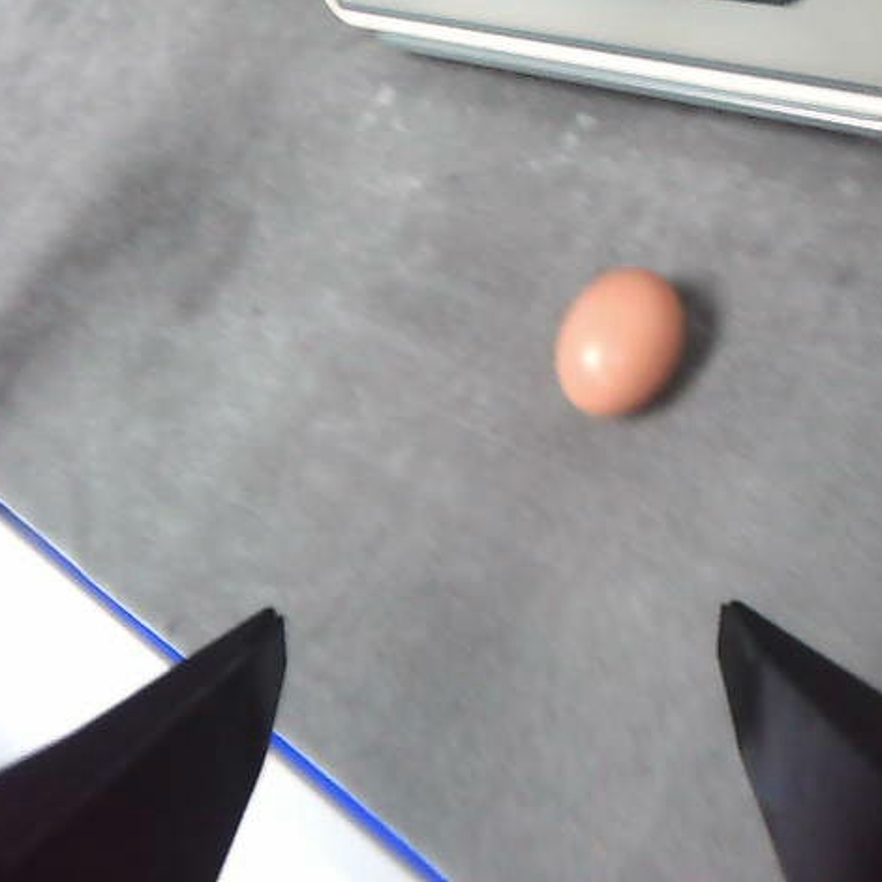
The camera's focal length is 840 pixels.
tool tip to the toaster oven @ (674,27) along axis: 26.2 cm
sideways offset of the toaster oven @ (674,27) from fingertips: 6.7 cm to the right
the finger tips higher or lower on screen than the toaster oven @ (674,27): lower
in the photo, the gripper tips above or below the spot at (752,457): below
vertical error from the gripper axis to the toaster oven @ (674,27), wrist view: 9.8 cm up
